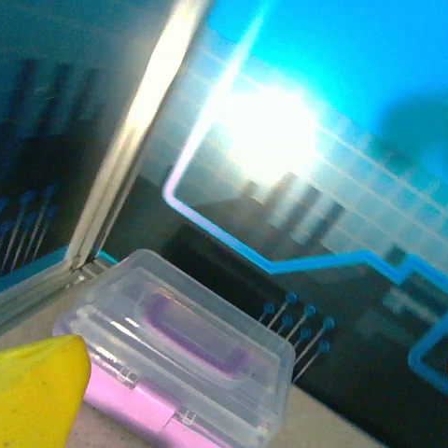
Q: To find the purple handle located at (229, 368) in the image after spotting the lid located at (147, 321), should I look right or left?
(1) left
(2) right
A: 2
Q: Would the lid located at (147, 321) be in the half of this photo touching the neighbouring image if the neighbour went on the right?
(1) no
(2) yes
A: 1
